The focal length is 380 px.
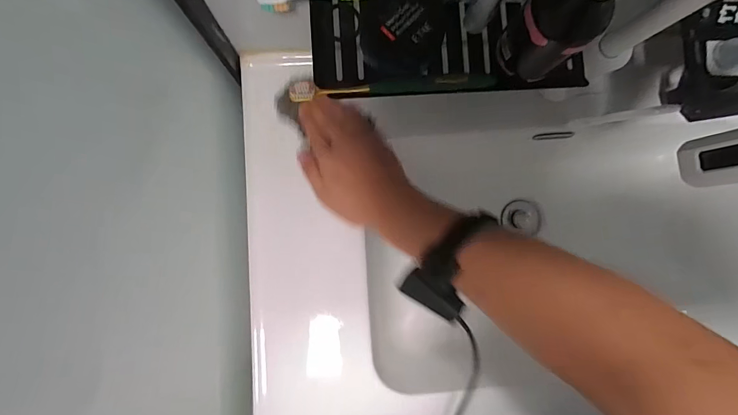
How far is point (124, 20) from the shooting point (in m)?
0.36

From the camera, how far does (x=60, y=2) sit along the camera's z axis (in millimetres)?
317

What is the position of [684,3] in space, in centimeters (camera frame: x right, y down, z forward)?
(24.8, -16.1, 30.0)

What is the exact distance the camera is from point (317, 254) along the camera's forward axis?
0.48m

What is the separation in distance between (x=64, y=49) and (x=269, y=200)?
23.7 cm

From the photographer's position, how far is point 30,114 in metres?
0.32

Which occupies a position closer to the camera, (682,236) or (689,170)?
(689,170)

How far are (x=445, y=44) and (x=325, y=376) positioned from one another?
0.39 meters

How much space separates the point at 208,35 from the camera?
1.278 ft

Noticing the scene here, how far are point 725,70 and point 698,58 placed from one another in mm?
26

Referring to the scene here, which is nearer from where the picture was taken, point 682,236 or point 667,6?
point 667,6

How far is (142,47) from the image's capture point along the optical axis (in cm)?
38.8

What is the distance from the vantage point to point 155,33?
1.285 ft

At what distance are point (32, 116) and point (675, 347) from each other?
505mm

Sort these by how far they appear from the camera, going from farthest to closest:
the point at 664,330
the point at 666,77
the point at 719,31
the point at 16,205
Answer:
1. the point at 666,77
2. the point at 719,31
3. the point at 16,205
4. the point at 664,330

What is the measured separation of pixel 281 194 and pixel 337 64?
0.595 ft

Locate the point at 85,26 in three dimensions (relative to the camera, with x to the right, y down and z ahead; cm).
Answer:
(-25.6, -16.3, 34.1)

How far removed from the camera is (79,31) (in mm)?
338

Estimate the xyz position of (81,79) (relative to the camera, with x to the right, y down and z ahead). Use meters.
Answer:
(-0.268, -0.119, 0.354)

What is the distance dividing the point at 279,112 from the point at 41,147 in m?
0.23

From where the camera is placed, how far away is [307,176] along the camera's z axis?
1.409ft

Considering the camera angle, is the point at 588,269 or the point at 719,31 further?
the point at 719,31

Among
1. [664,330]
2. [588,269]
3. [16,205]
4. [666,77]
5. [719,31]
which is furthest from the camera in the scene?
[666,77]
